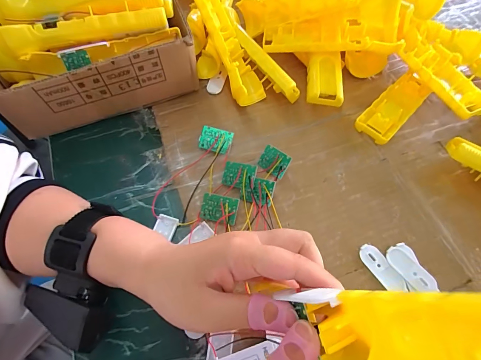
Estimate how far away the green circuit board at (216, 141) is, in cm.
32.6
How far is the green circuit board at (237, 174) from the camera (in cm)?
30.3
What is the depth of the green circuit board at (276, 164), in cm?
31.3
